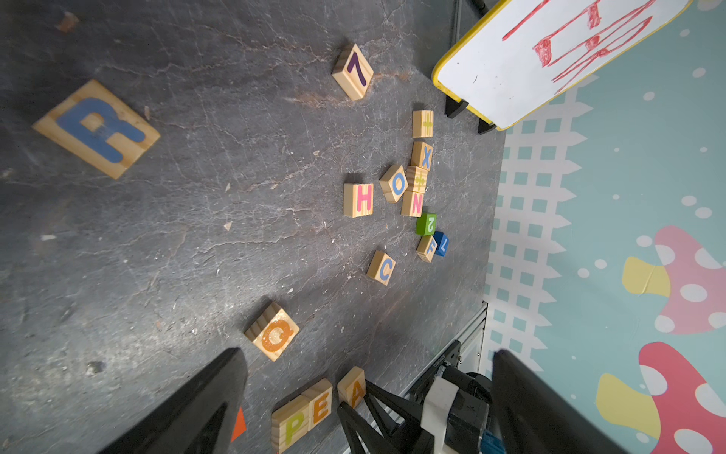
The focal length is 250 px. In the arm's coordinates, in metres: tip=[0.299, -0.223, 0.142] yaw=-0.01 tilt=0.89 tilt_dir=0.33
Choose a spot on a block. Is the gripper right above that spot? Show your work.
Block: pixel (92, 123)
Spot straight below the gripper: (226, 272)
Offset right in the image ≈ -0.052 m
Offset up in the image ≈ 0.086 m
Image right, in the arm's axes = (cos(yaw), sin(yaw)) = (cos(-0.01), sin(-0.01)) = (1.000, -0.010)
Image up, in the arm's axes = (-sin(yaw), cos(yaw)) = (0.010, 1.000)
Move = offset right · image right + offset up · image up = -0.052 · (1.000, -0.010) + 0.086 · (0.010, 1.000) = (-0.051, 0.087) m
Target = tip + move = (0.299, -0.223) + (-0.051, 0.087) = (0.248, -0.136) m
Length of the move = √((-0.051)² + 0.087²) = 0.101 m
Lined up (within 0.02 m)? 0.101 ≥ 0.02, so no
